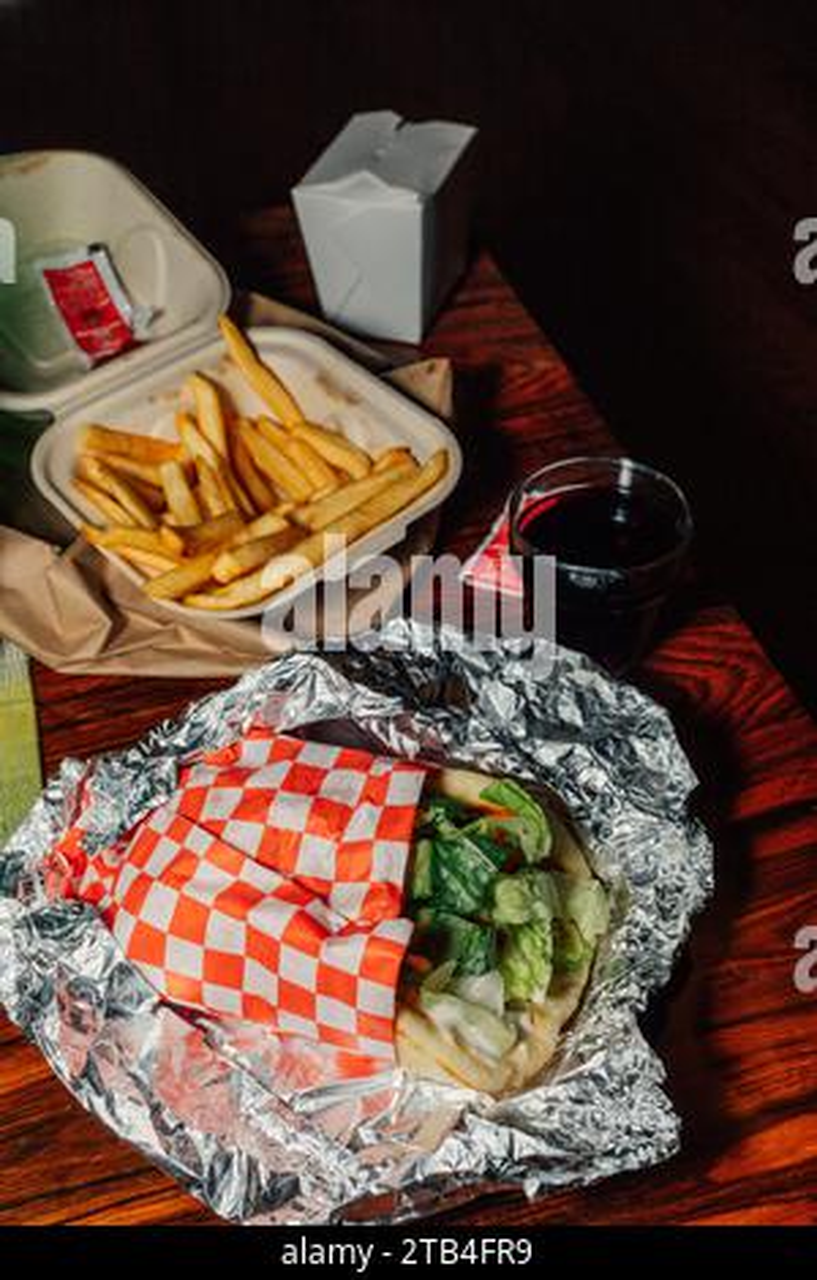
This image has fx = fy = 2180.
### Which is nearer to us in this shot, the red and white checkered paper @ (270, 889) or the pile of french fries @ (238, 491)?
the red and white checkered paper

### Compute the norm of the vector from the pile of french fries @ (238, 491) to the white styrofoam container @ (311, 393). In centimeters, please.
5.9 cm

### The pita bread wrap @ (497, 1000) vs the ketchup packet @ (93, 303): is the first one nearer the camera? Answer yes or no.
yes

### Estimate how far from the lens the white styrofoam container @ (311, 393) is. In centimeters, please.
84.6 cm

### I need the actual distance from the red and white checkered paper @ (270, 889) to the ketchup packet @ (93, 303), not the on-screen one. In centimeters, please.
37.3 cm

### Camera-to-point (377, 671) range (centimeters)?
71.7 cm

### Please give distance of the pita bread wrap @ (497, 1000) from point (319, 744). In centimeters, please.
10.4 cm

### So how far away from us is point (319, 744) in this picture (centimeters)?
69.4 cm

